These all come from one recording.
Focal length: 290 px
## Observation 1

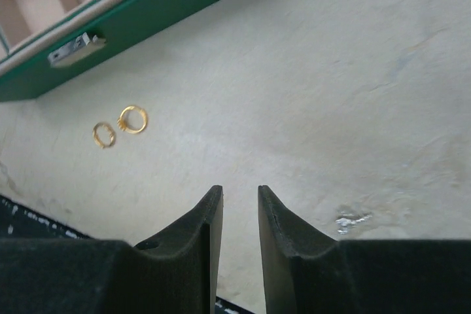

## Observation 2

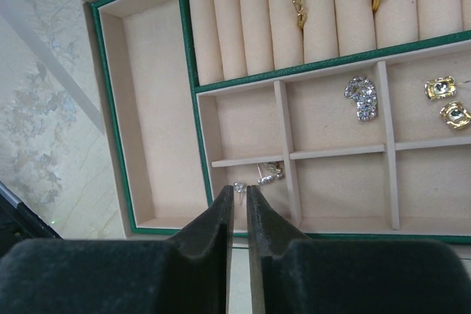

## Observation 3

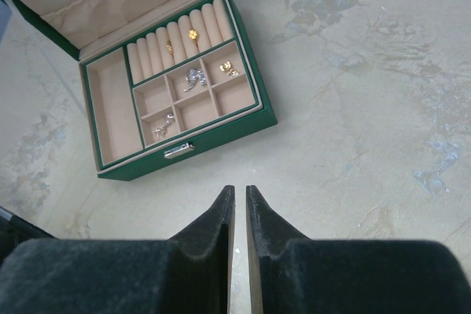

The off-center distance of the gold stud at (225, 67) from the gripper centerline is 1.9 cm to the left.
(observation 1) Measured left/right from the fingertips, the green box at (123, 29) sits 7.3 cm to the left.
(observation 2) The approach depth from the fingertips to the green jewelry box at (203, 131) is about 3.5 cm.
